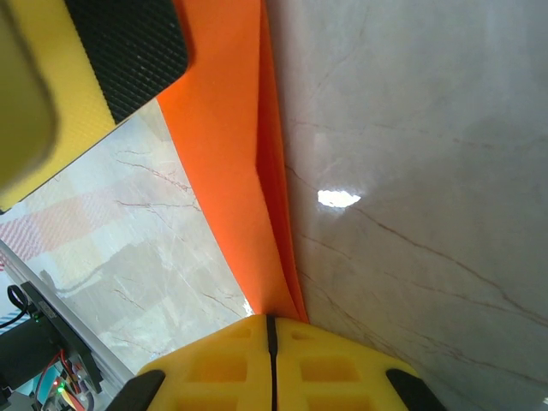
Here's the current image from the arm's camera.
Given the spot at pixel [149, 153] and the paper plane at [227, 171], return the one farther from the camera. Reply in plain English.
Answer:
That's the spot at pixel [149, 153].
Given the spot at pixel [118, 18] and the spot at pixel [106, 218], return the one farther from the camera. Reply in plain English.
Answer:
That's the spot at pixel [106, 218].
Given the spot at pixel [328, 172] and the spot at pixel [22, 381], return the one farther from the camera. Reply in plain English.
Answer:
That's the spot at pixel [22, 381].
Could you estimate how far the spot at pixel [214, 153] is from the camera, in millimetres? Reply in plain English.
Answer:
About 77 millimeters from the camera.
